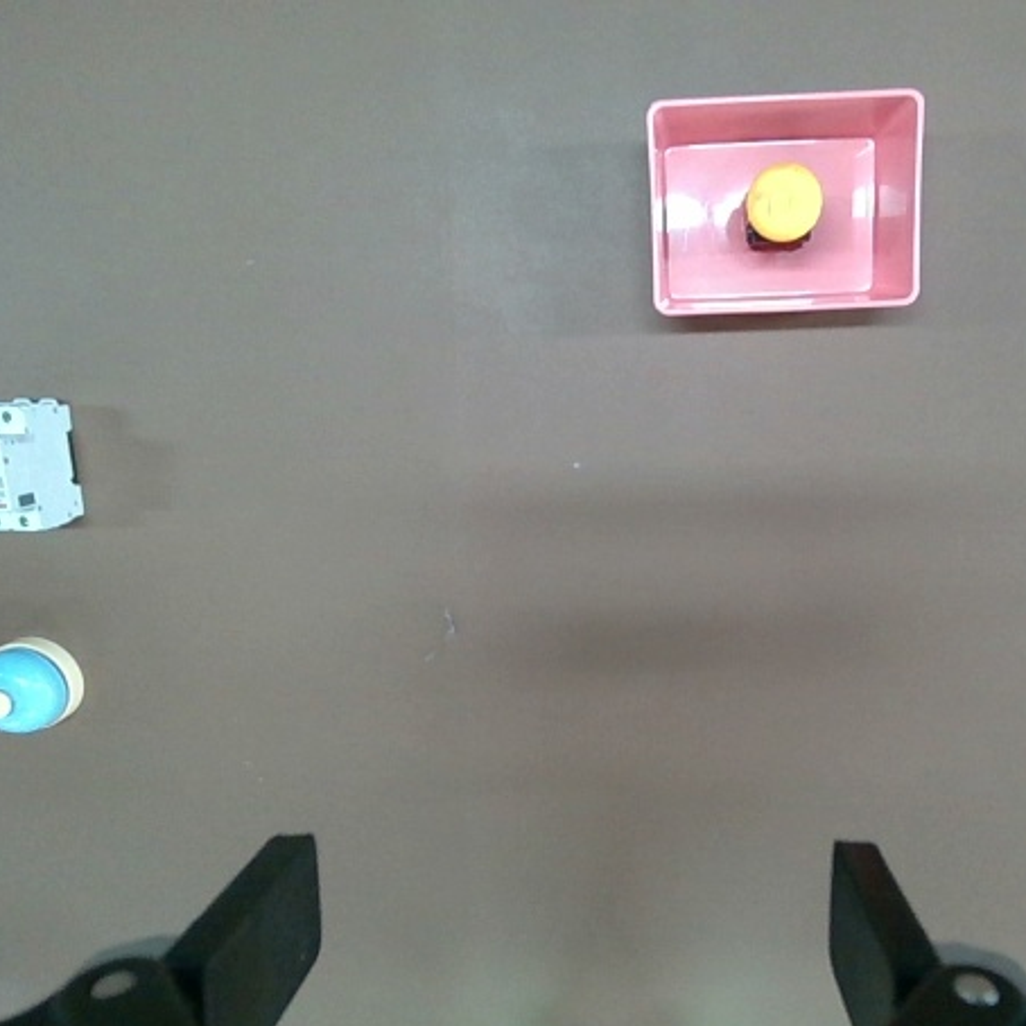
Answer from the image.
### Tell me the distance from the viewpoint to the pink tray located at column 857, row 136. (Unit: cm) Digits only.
51.3

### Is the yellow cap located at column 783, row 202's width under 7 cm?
yep

